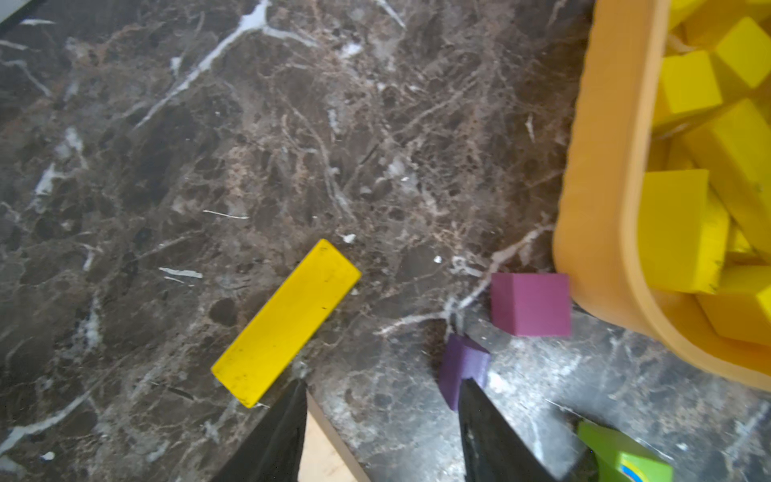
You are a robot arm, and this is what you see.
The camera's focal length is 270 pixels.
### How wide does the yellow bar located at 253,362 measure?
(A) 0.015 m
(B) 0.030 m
B

